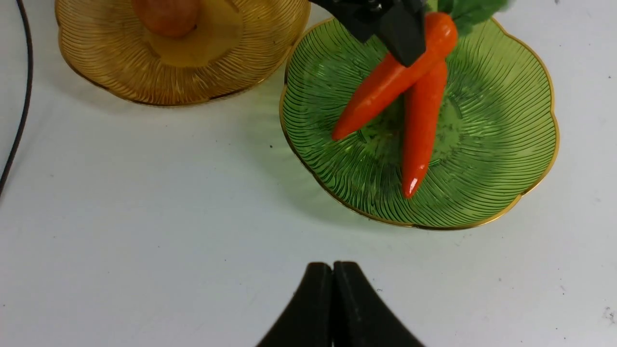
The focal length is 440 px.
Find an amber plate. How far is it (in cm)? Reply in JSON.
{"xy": [159, 71], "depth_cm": 44.9}
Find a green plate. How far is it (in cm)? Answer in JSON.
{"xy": [498, 131], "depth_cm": 43.5}
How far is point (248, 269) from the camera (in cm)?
37.8
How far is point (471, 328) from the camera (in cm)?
36.5
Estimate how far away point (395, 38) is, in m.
0.311
